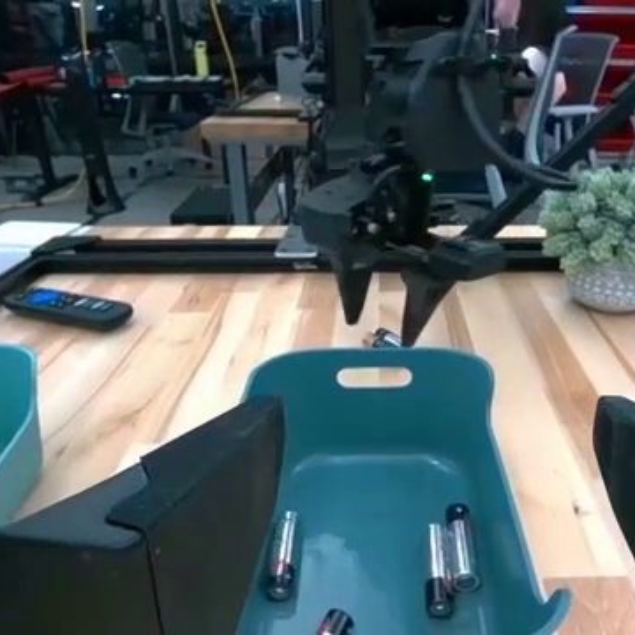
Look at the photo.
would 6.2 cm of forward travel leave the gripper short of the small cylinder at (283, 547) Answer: yes
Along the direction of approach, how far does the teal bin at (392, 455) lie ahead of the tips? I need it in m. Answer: approximately 0.233 m
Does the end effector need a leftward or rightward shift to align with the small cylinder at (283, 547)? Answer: left
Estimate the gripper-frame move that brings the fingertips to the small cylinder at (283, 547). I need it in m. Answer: left: 0.069 m, then down: 0.162 m, then forward: 0.150 m
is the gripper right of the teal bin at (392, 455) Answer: yes
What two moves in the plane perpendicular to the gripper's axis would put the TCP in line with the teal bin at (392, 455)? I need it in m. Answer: left: 0.011 m, then down: 0.159 m
